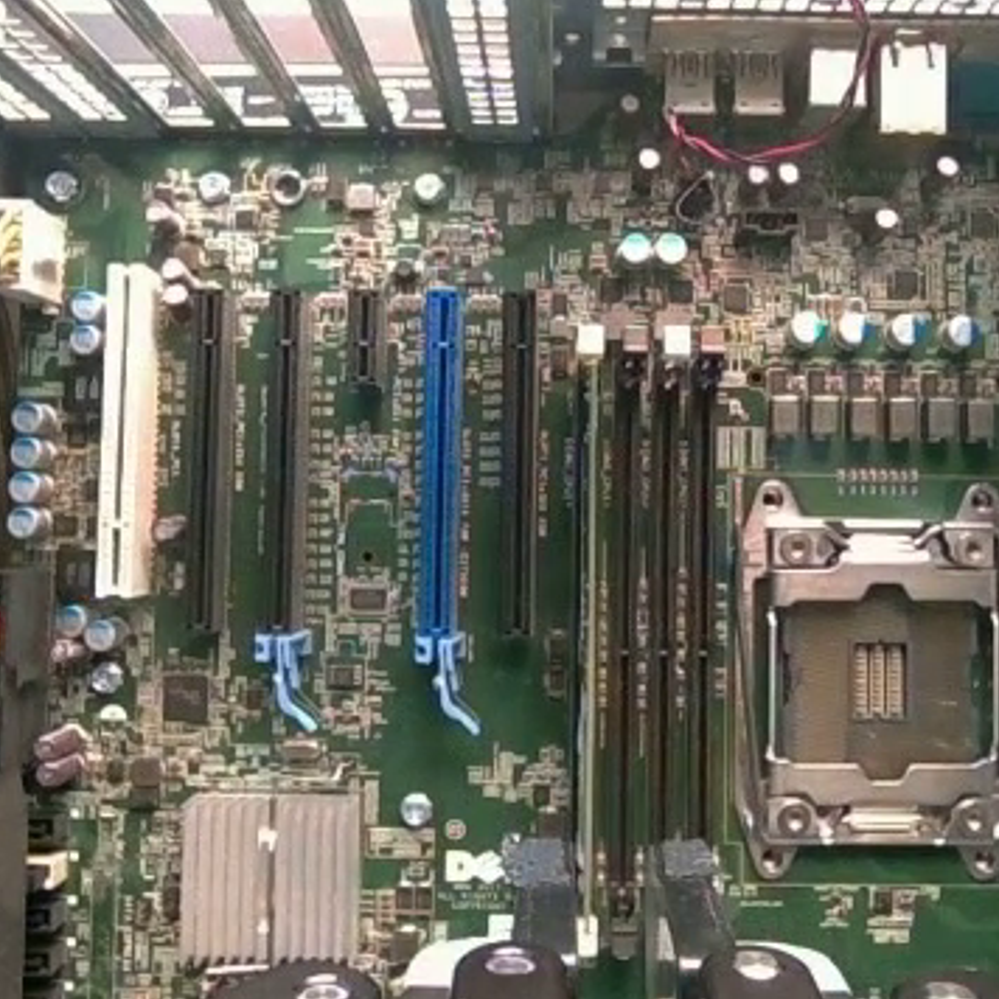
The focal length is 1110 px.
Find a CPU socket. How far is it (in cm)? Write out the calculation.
Position in the image: (882, 697)
Edges: (882, 520), (882, 846)
Span in the image = 846 − 520 = 326 px
Real span ≈ 8.4 cm
Depth = focal length × real span ÷ span in the image = 1110 × 8.4 ÷ 326 = 28.6 cm
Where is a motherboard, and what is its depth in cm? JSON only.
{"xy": [590, 492], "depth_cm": 28.4}
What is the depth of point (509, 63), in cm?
25.0
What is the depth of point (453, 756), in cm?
29.2
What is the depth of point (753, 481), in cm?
29.6
